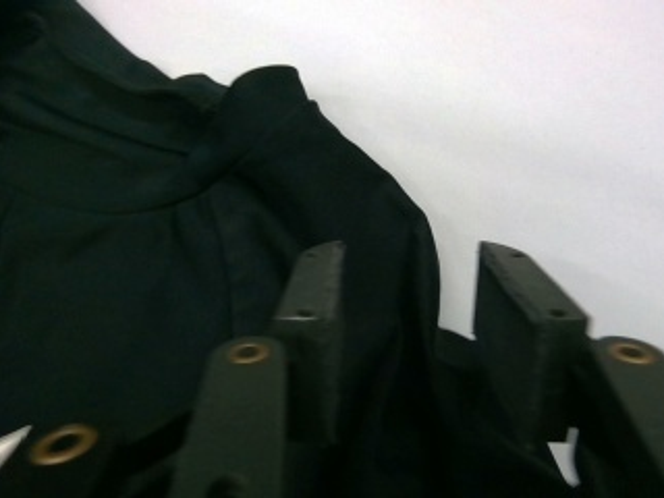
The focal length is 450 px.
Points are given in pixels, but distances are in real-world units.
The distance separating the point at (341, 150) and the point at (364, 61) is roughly 3 inches.
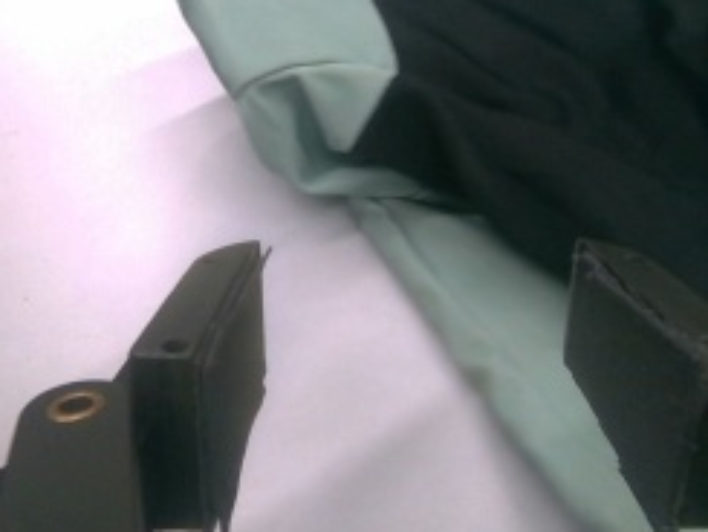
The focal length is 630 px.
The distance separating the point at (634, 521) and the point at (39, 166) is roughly 8 inches.
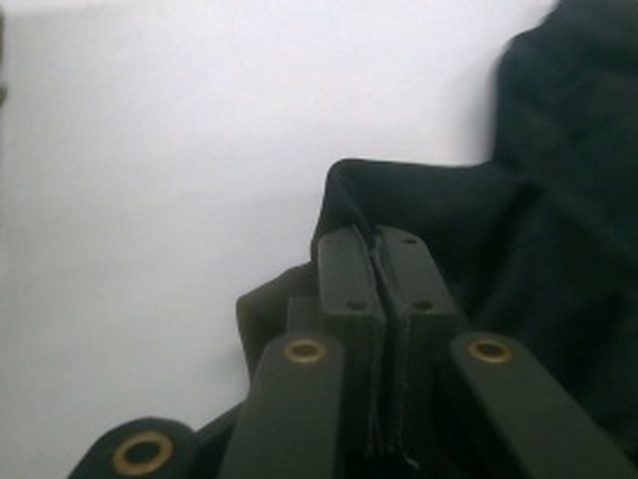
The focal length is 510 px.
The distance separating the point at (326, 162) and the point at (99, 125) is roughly 3 inches.
